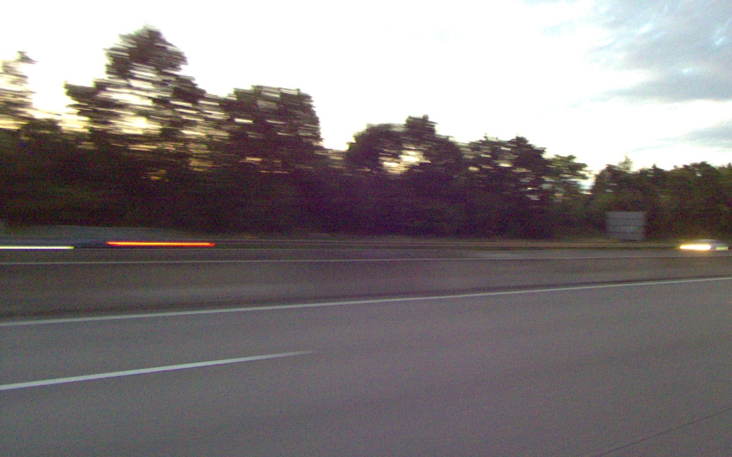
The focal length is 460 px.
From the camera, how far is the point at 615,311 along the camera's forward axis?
8969 millimetres

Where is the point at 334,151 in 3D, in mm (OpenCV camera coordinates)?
(-2927, -7074, 44673)

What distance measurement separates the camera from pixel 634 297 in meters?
11.1

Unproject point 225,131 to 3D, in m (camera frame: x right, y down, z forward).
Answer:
(-10.71, -7.14, 36.54)

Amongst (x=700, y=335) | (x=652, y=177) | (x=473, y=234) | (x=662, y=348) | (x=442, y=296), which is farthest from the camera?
(x=652, y=177)

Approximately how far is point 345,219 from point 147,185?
1485cm

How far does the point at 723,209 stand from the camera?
65.3 metres

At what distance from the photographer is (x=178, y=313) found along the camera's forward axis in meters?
8.36

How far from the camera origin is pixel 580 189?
163 feet

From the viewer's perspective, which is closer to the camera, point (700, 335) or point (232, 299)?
point (700, 335)

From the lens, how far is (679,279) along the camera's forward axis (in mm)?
16120

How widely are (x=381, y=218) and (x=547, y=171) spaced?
19.6 m

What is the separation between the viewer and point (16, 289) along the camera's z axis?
798 cm

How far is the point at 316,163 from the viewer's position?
37547mm

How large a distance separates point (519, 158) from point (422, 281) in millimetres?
39786

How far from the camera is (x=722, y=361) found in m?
5.41

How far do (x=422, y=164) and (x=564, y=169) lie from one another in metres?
19.9

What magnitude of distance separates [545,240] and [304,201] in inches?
996

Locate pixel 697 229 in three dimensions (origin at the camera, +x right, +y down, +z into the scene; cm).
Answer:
(4986, 7, 6545)

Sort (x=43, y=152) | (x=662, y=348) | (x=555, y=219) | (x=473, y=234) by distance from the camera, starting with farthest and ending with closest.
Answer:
(x=555, y=219), (x=473, y=234), (x=43, y=152), (x=662, y=348)

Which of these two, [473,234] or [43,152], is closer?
[43,152]

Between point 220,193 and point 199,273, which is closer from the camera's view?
point 199,273

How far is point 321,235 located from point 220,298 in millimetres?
30179
